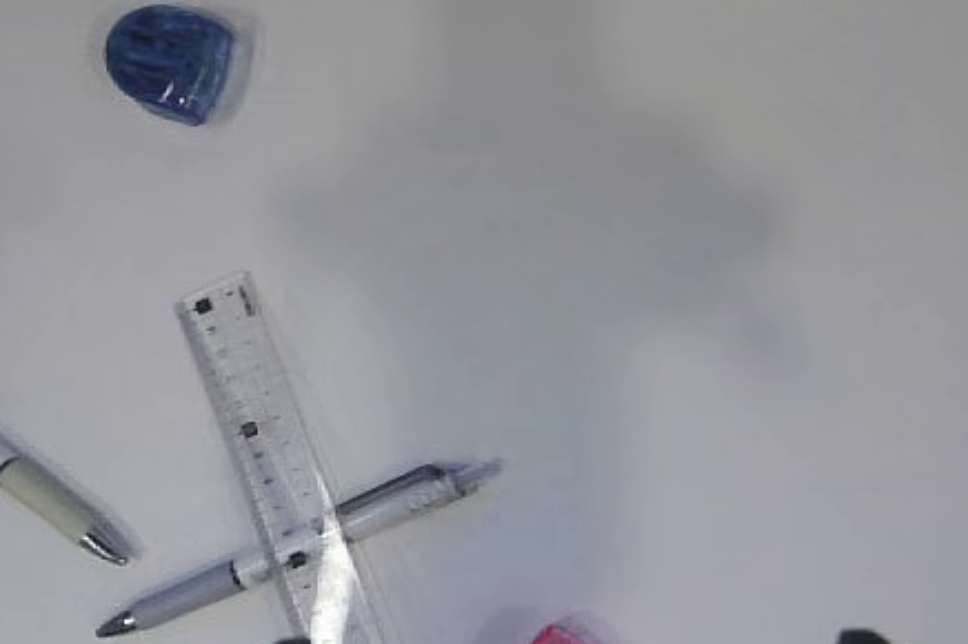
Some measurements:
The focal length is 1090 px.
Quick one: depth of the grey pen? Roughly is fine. Around 382 mm.
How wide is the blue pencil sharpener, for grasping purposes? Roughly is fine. Somewhere near 42 mm.
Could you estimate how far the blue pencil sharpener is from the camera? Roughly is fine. Estimated at 387 mm.
